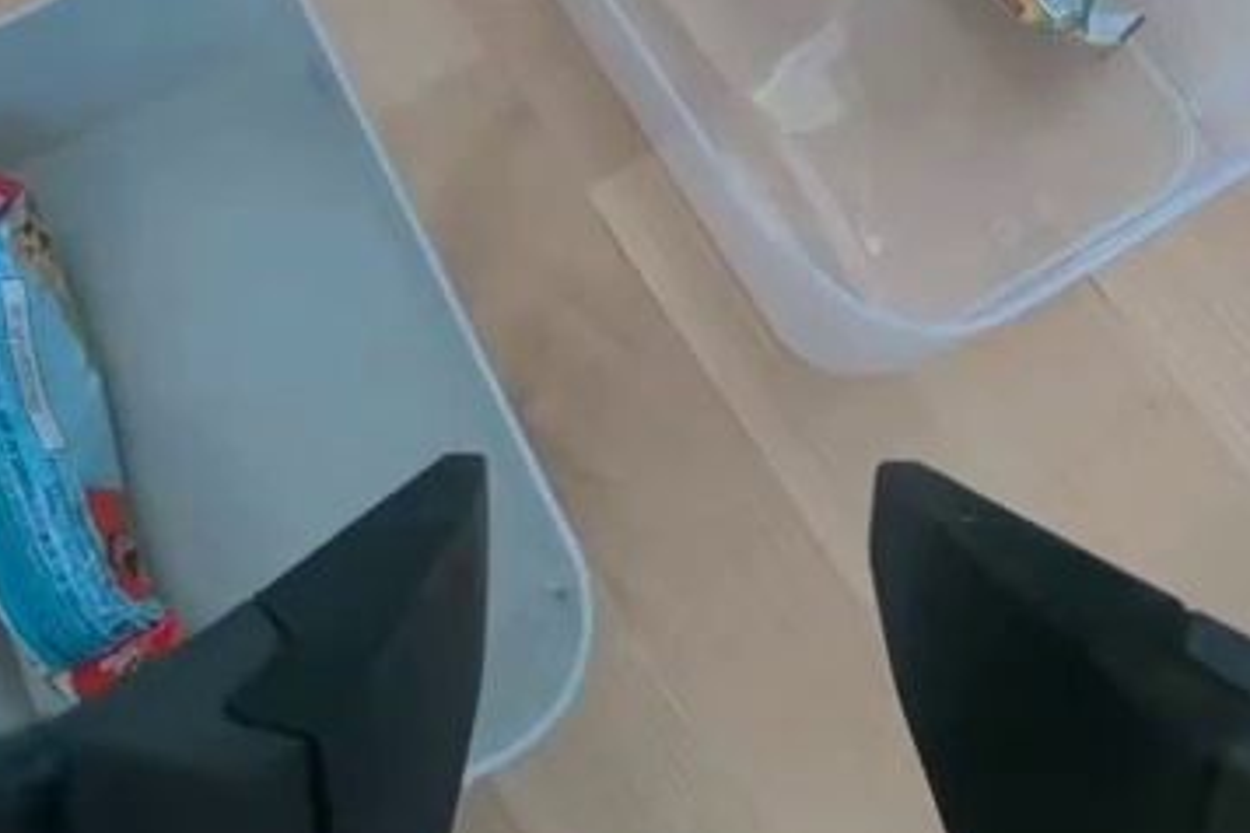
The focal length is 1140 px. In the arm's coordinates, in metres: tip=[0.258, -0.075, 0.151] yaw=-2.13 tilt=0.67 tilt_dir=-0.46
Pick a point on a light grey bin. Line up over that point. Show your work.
Light grey bin: pixel (152, 92)
Going straight down, the gripper lands at: (680, 631)
Error right in the picture ≈ -0.135 m
Error up in the picture ≈ 0.136 m
Picture right, in the arm's axes = (cos(yaw), sin(yaw)) = (cos(-2.13), sin(-2.13)) = (-0.531, -0.848)
Picture up, in the arm's axes = (-sin(yaw), cos(yaw)) = (0.848, -0.531)
Move = error right · picture right + error up · picture up = -0.135 · (-0.531, -0.848) + 0.136 · (0.848, -0.531) = (0.187, 0.042) m
New position = tip + move = (0.258, -0.075) + (0.187, 0.042) = (0.445, -0.033) m
Length of the move = √(0.187² + 0.042²) = 0.192 m
Lined up before moving (within 0.02 m)? 0.192 ≥ 0.02, so no
